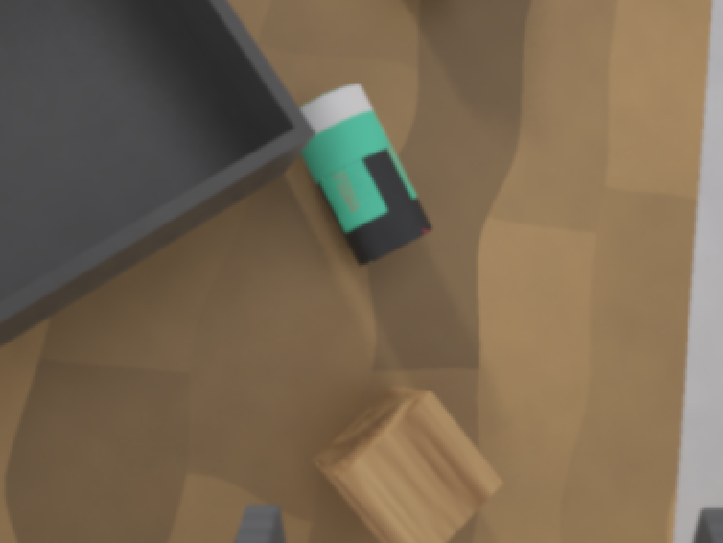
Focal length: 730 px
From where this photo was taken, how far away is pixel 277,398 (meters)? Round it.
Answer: Estimated at 0.23 m.
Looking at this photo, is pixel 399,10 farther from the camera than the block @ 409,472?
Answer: yes
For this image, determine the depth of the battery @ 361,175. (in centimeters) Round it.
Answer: 22 cm, roughly.
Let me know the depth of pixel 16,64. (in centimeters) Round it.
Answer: That's 21 cm.
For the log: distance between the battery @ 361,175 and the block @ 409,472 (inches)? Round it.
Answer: That's roughly 3 in.
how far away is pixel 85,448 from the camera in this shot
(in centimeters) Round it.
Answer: Close to 21 cm.
